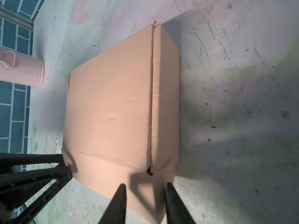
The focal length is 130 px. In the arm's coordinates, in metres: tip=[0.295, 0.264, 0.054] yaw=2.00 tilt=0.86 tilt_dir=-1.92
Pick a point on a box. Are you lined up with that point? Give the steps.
Box: pixel (109, 107)
Spot straight below the gripper: (143, 188)
Gap right in the image ≈ -0.034 m
Gap up in the image ≈ 0.061 m
Image right, in the arm's axes = (cos(yaw), sin(yaw)) = (cos(2.00), sin(2.00)) = (-0.416, 0.909)
Image up, in the arm's axes = (-sin(yaw), cos(yaw)) = (-0.909, -0.416)
Move = gap right · image right + gap up · image up = -0.034 · (-0.416, 0.909) + 0.061 · (-0.909, -0.416) = (-0.041, -0.056) m
Target = tip + move = (0.295, 0.264) + (-0.041, -0.056) = (0.254, 0.208) m
Distance to move = √((-0.041)² + (-0.056)²) = 0.069 m
Lined up (within 0.02 m)? 0.069 ≥ 0.02, so no
